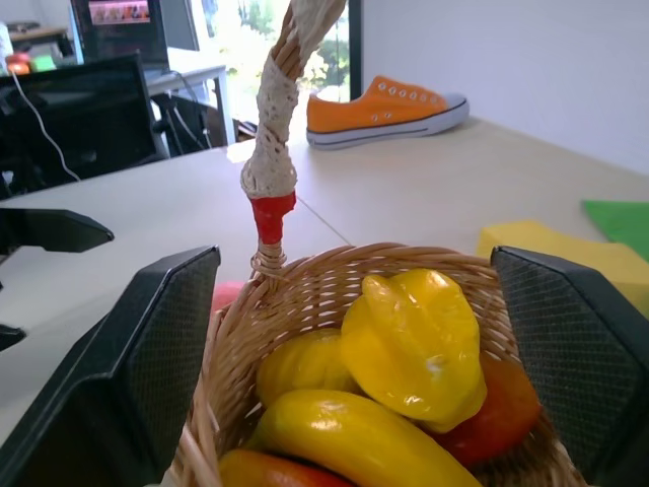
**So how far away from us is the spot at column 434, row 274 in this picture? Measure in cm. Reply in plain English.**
Seen from the camera, the spot at column 434, row 274 lies at a depth of 22.0 cm.

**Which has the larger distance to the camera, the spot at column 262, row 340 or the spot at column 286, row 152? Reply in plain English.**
In this photo, of the spot at column 262, row 340 and the spot at column 286, row 152, the more distant one is the spot at column 262, row 340.

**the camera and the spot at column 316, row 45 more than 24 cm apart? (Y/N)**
N

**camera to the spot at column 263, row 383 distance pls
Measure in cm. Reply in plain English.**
The camera is separated from the spot at column 263, row 383 by 21.6 cm.

